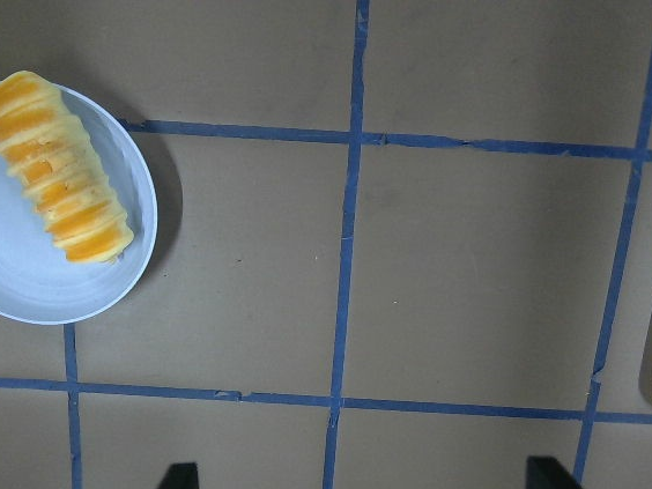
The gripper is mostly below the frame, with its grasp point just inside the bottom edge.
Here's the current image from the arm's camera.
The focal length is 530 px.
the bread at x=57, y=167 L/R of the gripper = Left.
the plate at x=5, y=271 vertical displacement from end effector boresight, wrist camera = Up: 0.04 m.
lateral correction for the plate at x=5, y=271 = Left: 0.29 m.
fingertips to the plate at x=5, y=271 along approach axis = 0.31 m.
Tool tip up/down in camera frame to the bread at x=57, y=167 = Up.
